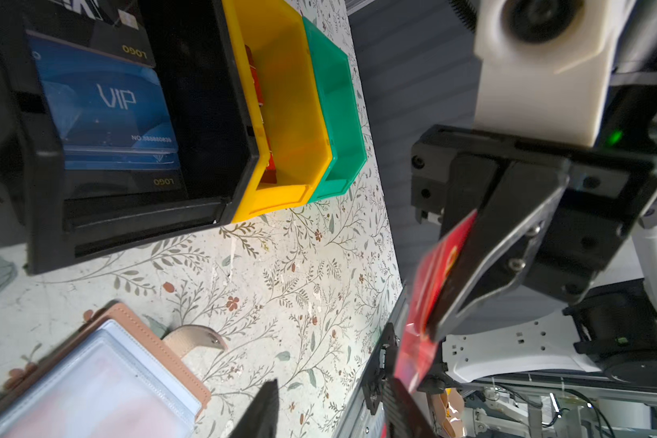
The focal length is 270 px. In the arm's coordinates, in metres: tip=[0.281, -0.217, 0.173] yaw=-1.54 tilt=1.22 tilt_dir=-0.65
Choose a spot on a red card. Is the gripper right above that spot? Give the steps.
Red card: at (424, 299)
Spot straight below the gripper: (122, 372)
Gap right in the picture ≈ 0.004 m
Gap up in the picture ≈ 0.028 m
Picture right, in the arm's axes = (cos(yaw), sin(yaw)) = (cos(-1.54), sin(-1.54)) = (0.031, -1.000)
Picture up, in the arm's axes = (-sin(yaw), cos(yaw)) = (1.000, 0.031)
Move = gap right × picture right + gap up × picture up = 0.004 × (0.031, -1.000) + 0.028 × (1.000, 0.031) = (0.028, -0.003) m
New position = tip + move = (0.281, -0.217) + (0.028, -0.003) = (0.309, -0.220) m
Length of the move = √(0.028² + (-0.003)²) = 0.028 m
Lined up (within 0.02 m)? 0.028 ≥ 0.02, so no
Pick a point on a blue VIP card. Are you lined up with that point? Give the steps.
Blue VIP card: at (112, 108)
Spot straight below the gripper: (122, 372)
Gap right in the picture ≈ -0.046 m
Gap up in the picture ≈ 0.145 m
Picture right, in the arm's axes = (cos(yaw), sin(yaw)) = (cos(-1.54), sin(-1.54)) = (0.031, -1.000)
Picture up, in the arm's axes = (-sin(yaw), cos(yaw)) = (1.000, 0.031)
Move = gap right × picture right + gap up × picture up = -0.046 × (0.031, -1.000) + 0.145 × (1.000, 0.031) = (0.144, 0.050) m
New position = tip + move = (0.281, -0.217) + (0.144, 0.050) = (0.425, -0.167) m
Length of the move = √(0.144² + 0.050²) = 0.152 m
Lined up (within 0.02 m)? 0.152 ≥ 0.02, so no
